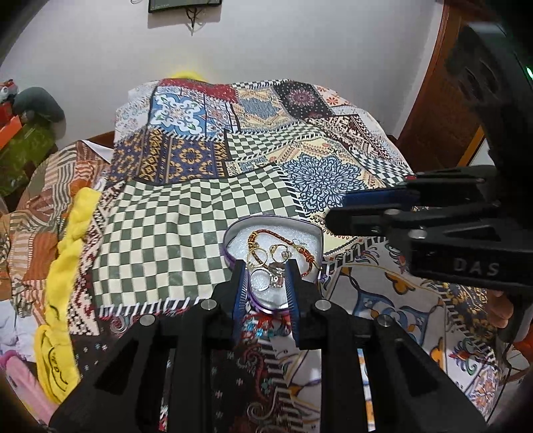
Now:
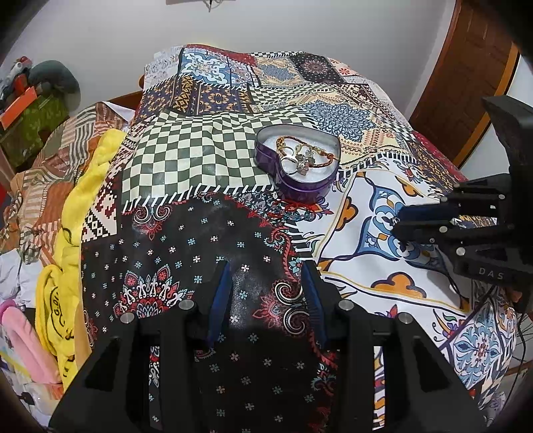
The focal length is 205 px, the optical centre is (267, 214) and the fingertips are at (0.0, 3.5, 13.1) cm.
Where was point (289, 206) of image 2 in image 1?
[262, 320]
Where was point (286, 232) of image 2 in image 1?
[259, 350]
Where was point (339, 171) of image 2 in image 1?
[322, 265]
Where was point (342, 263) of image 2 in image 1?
[311, 389]
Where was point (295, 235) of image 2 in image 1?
[268, 354]
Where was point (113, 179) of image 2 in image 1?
[85, 275]
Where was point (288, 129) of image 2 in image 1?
[262, 219]
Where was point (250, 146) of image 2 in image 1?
[220, 239]
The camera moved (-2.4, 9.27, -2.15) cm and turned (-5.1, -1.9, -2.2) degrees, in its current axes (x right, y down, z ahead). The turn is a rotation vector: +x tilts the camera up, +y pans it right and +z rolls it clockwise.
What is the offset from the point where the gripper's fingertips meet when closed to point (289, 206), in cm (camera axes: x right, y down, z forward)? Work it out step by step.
In image 1: (262, 320)
Lens distortion: too large to triangulate
Depth ≈ 20.6 cm
Right of the camera = (x − centre x) × depth / focal length = (289 − 267) × 20.6 / 205 = 2.2 cm
Down from the camera = (y − centre y) × depth / focal length = (206 − 214) × 20.6 / 205 = -0.8 cm
From the fingertips = (right, down, depth) − fingertips = (2.2, -0.8, 20.6) − (0.0, 3.5, 13.1) = (2.2, -4.3, 7.5) cm
Would the fingertips close on that exact spot? no
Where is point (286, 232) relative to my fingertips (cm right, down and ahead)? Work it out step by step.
In image 1: (259, 350)
Lens distortion: too large to triangulate
Depth ≈ 18.9 cm
Right of the camera = (x − centre x) × depth / focal length = (286 − 267) × 18.9 / 205 = 1.8 cm
Down from the camera = (y − centre y) × depth / focal length = (232 − 214) × 18.9 / 205 = 1.7 cm
From the fingertips = (right, down, depth) − fingertips = (1.8, 1.7, 18.9) − (0.0, 3.5, 13.1) = (1.8, -1.8, 5.8) cm
Would the fingertips close on that exact spot? no
